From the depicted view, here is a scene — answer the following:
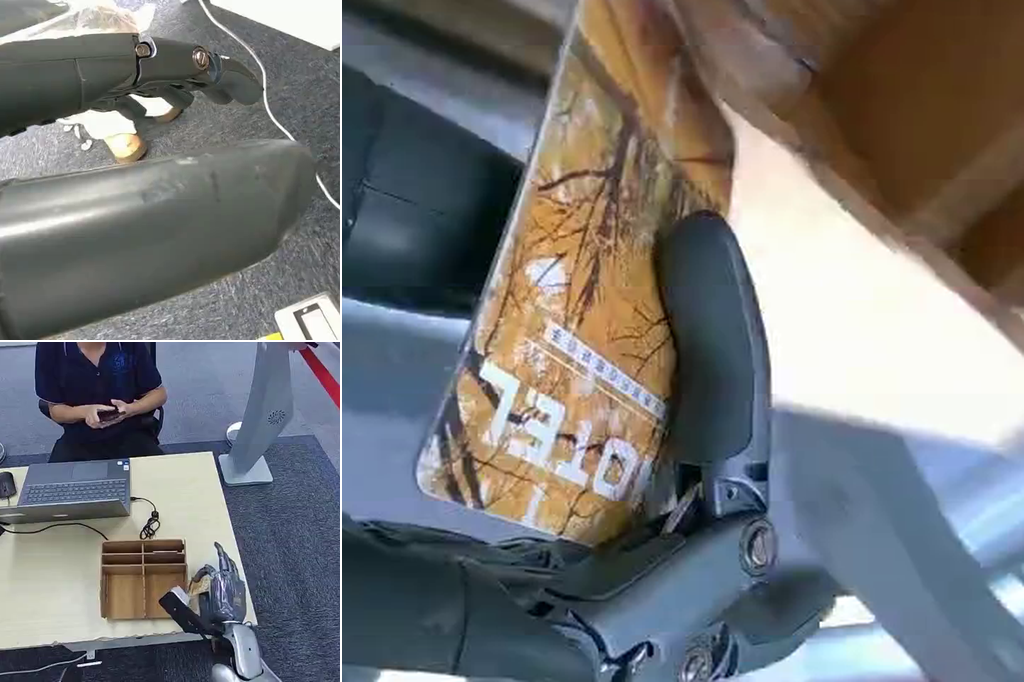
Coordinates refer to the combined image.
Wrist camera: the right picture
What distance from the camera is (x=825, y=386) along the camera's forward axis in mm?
394

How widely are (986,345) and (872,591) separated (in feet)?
2.969

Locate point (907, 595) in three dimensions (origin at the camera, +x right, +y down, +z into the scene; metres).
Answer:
(0.364, 0.413, 1.159)

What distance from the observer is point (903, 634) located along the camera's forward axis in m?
1.149

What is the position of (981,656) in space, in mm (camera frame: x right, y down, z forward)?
(448, 474, 1069)

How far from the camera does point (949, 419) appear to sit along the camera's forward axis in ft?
1.598

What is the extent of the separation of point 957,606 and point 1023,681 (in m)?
0.136

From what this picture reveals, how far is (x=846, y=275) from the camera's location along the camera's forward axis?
1.061 ft

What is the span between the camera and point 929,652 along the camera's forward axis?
1.112 meters

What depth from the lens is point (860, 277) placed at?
1.076ft

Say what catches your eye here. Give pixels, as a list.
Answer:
- card (575, 324)

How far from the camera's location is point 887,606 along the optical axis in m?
1.179

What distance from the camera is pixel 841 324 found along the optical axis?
0.353m
